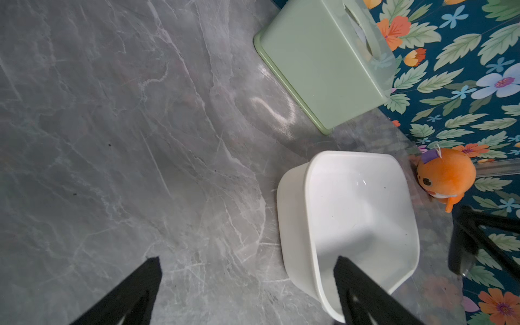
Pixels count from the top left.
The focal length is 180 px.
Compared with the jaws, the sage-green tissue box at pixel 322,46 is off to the right.
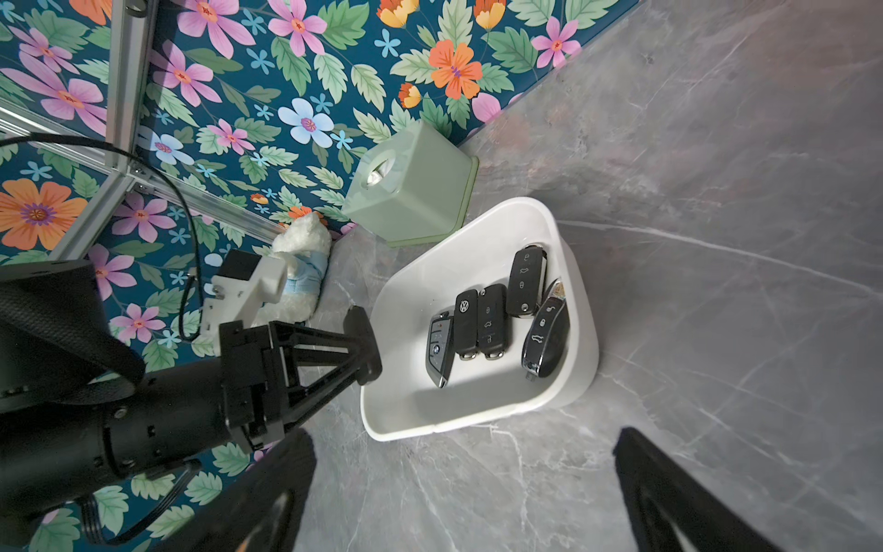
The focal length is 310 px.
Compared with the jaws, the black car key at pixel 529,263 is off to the right.
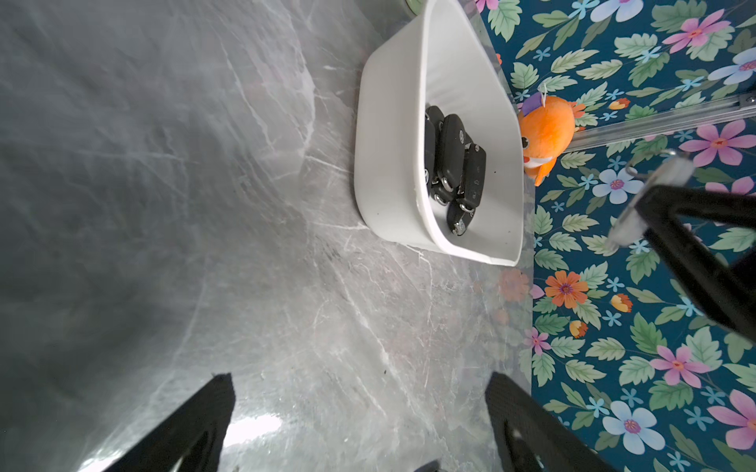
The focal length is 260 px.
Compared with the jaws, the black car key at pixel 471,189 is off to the right.
